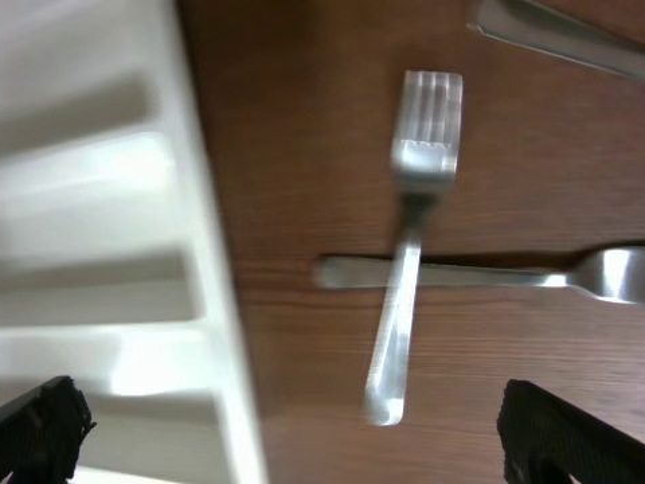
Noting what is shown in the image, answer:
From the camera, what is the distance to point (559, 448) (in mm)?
78

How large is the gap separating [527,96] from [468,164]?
0.039 m

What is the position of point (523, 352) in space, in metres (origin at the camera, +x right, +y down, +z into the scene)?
(0.102, 0.057, 0.230)

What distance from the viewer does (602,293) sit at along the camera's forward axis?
211mm

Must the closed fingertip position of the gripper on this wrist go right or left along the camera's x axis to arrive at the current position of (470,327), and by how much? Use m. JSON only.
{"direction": "right", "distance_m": 0.085}

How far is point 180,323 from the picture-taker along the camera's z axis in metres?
0.254

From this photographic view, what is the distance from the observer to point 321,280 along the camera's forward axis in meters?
0.255

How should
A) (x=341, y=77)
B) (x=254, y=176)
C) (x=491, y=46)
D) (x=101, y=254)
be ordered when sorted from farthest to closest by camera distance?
(x=101, y=254)
(x=254, y=176)
(x=341, y=77)
(x=491, y=46)

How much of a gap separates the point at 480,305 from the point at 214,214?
162 millimetres

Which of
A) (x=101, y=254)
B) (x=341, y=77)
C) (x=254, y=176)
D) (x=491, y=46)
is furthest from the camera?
(x=101, y=254)

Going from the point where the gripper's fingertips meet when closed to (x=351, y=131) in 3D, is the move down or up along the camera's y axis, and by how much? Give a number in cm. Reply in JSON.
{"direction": "up", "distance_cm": 9.4}

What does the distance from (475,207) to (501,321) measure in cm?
6.0

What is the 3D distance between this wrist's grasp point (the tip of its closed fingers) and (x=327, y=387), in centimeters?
18.3

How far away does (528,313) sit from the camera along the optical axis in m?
0.225

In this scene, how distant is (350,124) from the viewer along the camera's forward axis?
233 millimetres

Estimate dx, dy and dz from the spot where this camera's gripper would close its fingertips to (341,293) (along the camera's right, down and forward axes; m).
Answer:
(0.018, -0.005, 0.159)

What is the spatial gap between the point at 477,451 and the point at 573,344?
8.0 centimetres

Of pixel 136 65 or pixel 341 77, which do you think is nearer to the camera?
pixel 341 77

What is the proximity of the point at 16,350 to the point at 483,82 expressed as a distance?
0.392 meters

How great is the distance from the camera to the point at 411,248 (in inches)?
9.28

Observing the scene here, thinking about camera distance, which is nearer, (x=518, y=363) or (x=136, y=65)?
(x=518, y=363)

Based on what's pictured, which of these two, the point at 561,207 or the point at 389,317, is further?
the point at 389,317

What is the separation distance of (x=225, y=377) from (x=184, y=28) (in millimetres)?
205

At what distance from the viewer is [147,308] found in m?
0.271

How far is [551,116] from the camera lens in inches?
8.08

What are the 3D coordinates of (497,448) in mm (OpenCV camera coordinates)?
(95, 112, 244)

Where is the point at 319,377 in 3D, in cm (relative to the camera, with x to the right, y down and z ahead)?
(-0.3, 8.3, 26.9)
